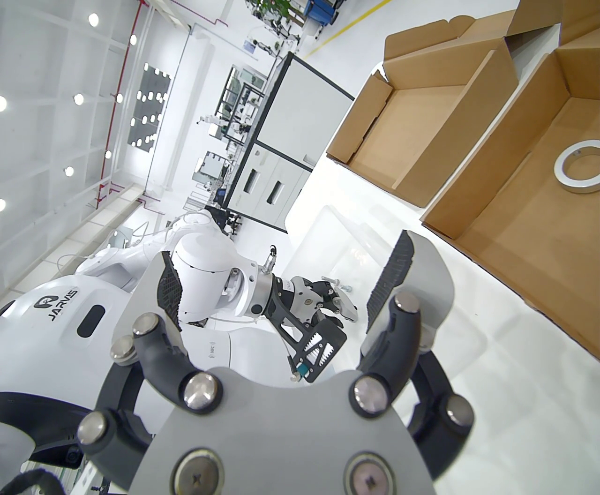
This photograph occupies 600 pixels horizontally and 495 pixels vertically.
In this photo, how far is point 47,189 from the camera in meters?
4.122

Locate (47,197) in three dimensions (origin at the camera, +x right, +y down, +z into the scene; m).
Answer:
(-4.665, -0.856, 4.204)

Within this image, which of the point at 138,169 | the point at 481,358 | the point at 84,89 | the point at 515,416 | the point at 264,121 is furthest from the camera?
the point at 138,169

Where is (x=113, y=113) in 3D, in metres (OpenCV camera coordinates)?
(-3.932, -2.886, 4.945)

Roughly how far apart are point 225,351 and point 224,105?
583.0 cm

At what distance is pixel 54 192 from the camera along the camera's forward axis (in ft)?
14.140

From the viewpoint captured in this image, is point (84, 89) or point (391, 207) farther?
point (84, 89)

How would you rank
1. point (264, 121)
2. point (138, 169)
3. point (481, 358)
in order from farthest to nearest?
point (138, 169) → point (264, 121) → point (481, 358)

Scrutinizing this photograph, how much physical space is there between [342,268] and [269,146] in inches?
30.77

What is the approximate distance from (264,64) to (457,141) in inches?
242.61

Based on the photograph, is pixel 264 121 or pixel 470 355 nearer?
pixel 470 355

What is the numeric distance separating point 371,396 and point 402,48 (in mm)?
675

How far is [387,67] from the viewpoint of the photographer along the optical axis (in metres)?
0.482

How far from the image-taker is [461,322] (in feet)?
0.809

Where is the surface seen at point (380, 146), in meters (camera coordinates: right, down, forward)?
(0.211, -0.213, 0.496)

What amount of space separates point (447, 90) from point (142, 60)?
6.786m

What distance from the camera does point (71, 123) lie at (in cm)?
405.0

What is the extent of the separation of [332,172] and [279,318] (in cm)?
51.1

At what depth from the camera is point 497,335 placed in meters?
0.212

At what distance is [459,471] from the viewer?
19.4cm

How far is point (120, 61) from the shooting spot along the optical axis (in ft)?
14.665

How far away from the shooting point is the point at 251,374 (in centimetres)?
43.7

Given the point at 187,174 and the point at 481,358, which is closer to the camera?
the point at 481,358
